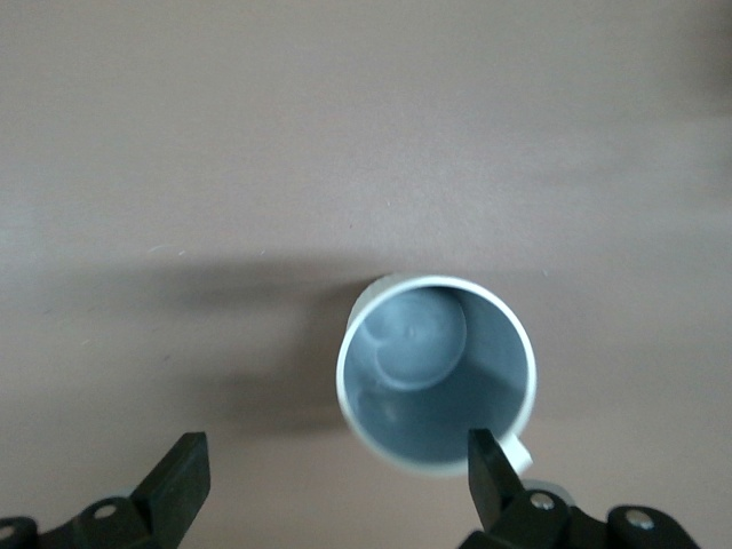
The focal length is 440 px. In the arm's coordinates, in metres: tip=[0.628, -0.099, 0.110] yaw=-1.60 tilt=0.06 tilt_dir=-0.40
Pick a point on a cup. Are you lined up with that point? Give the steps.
Cup: pixel (436, 357)
Spot straight below the gripper: (342, 399)
Error right in the image ≈ 0.056 m
Error up in the image ≈ 0.001 m
Image right, in the arm's axes = (cos(yaw), sin(yaw)) = (cos(-1.60), sin(-1.60)) = (-0.029, -1.000)
Image up, in the arm's axes = (-sin(yaw), cos(yaw)) = (1.000, -0.029)
Move = error right × image right + error up × image up = 0.056 × (-0.029, -1.000) + 0.001 × (1.000, -0.029) = (-0.001, -0.056) m
New position = tip + move = (0.628, -0.099) + (-0.001, -0.056) = (0.627, -0.155) m
Distance to move = √((-0.001)² + (-0.056)²) = 0.056 m
Lined up (within 0.02 m)? 0.056 ≥ 0.02, so no
